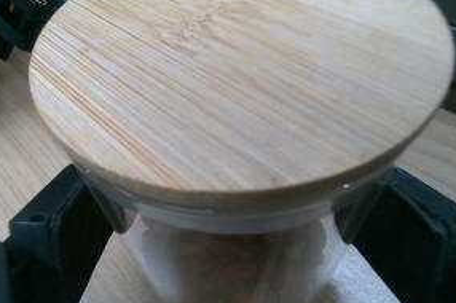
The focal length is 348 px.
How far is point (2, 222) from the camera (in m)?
0.139
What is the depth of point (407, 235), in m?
0.071
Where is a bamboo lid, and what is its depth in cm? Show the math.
Position in the image: (242, 74)
Edge pixels: (32, 97), (442, 97)
Size in the image = 442 − 32 = 410 px
Actual size ≈ 6.1 cm
Depth = focal length × actual size / size in the image = 348 × 6.1 / 410 = 5.2 cm
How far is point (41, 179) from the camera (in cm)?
15.2
